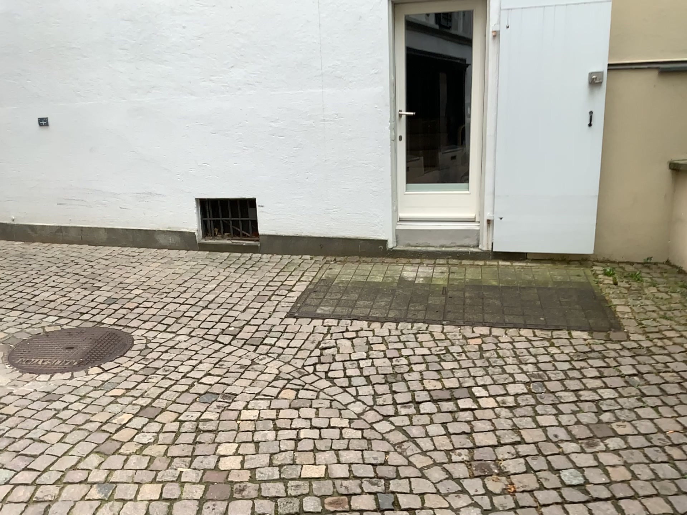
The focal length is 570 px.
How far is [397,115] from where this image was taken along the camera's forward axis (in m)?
4.87

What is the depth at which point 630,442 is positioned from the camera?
2473mm

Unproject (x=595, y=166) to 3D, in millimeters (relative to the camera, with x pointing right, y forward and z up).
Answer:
(2006, 4438, 711)

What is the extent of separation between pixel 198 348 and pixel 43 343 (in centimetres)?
103

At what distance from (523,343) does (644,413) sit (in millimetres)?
842

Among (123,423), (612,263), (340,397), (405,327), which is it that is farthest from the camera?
(612,263)

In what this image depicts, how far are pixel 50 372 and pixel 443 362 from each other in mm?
2240

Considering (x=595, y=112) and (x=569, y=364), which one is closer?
(x=569, y=364)

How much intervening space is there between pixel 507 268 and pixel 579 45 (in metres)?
1.76

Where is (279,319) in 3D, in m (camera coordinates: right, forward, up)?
(-0.41, 3.98, -0.43)

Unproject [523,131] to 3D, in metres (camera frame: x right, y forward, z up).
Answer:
(1.46, 4.50, 1.00)

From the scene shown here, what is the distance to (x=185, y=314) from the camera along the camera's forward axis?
414 cm

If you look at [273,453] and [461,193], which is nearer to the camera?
[273,453]

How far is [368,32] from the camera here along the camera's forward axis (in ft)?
15.3

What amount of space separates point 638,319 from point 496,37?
2.34m

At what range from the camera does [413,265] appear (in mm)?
4805

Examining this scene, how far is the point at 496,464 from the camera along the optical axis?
238 centimetres

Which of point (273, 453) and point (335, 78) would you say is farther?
point (335, 78)

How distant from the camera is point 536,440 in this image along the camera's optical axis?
2.53 metres

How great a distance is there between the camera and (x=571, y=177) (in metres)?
4.49

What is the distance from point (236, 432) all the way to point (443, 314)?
70.4 inches

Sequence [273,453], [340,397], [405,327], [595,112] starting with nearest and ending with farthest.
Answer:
[273,453] → [340,397] → [405,327] → [595,112]

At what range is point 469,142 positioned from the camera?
16.0ft
